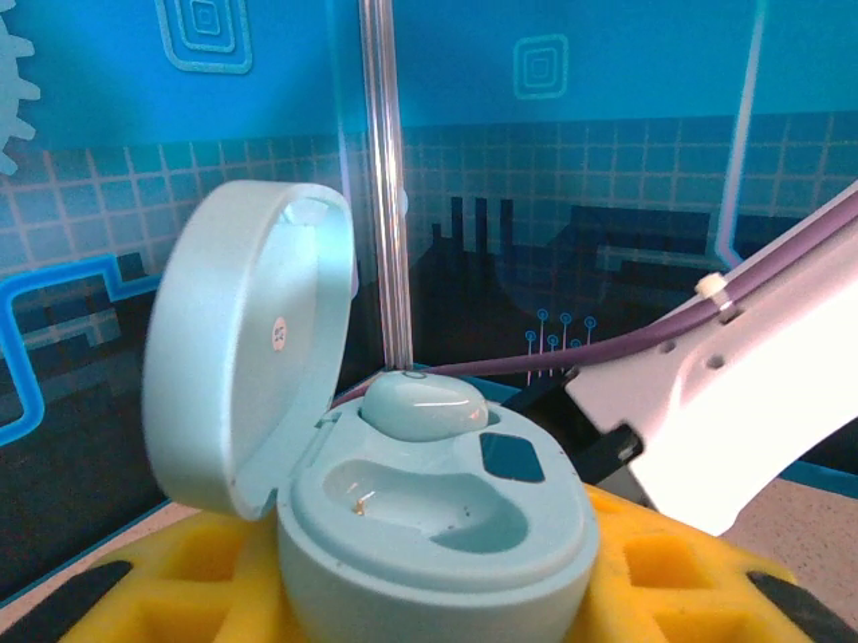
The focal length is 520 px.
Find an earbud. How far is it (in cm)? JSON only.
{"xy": [416, 407], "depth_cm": 7.7}
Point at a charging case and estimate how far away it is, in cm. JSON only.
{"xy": [460, 536], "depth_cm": 6.1}
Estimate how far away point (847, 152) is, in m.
0.53
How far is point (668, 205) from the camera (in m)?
0.64
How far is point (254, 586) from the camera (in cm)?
5.6
